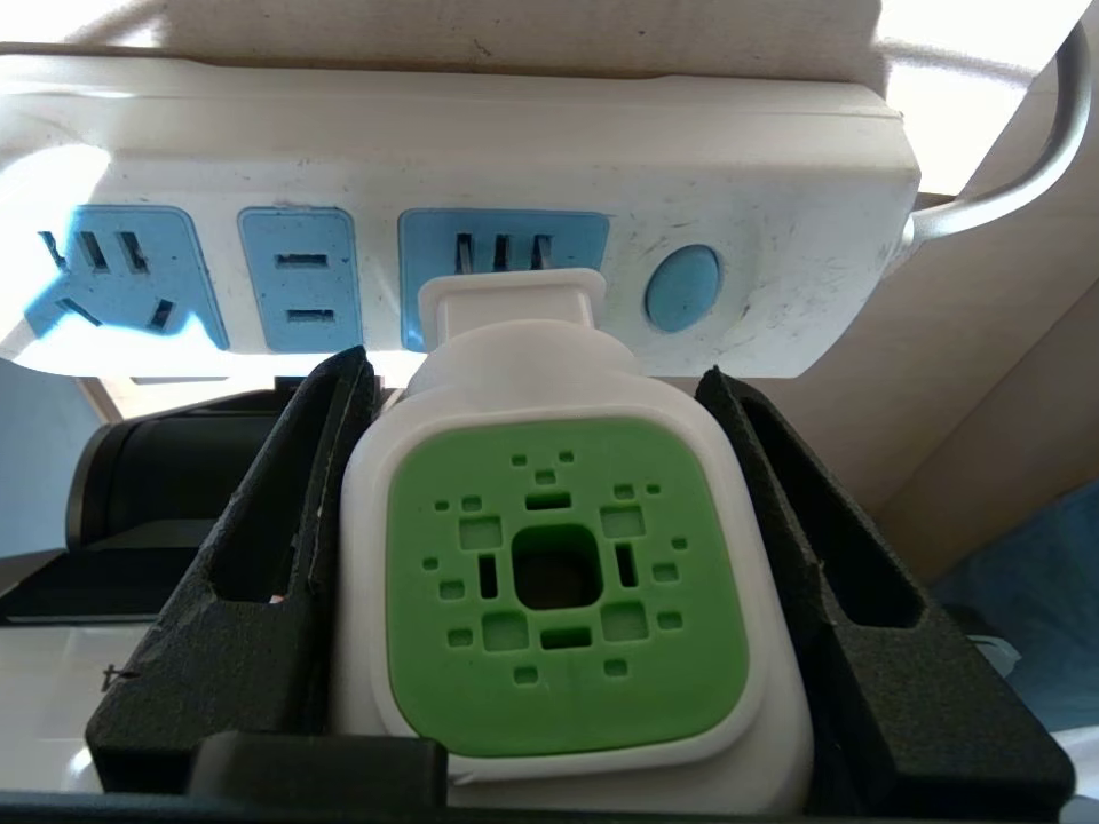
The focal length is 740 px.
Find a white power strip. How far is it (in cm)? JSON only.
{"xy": [754, 169], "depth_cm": 15.2}
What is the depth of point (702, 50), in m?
0.164
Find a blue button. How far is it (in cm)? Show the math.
Location: (684, 287)
Edges: (650, 321), (716, 255)
Size in the image = sqrt((716 - 650)**2 + (321 - 255)**2) = 93 px
True size ~ 2.1 cm
Depth = focal length * true size / size in the image = 740 * 2.1 / 93 = 16.7 cm
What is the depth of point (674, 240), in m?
0.162
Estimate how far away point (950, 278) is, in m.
1.120
